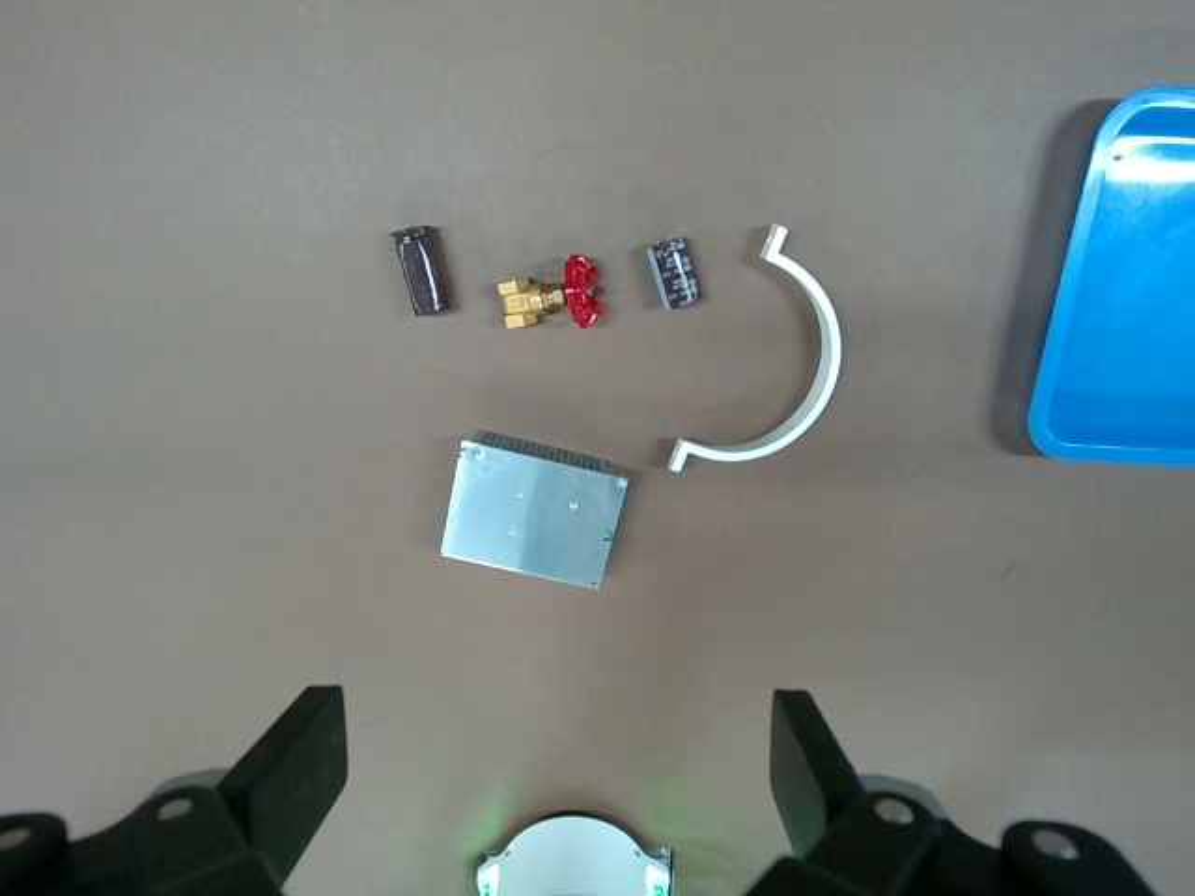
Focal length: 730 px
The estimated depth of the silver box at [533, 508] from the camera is 56.1 cm.
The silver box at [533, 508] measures 12.8 cm across.
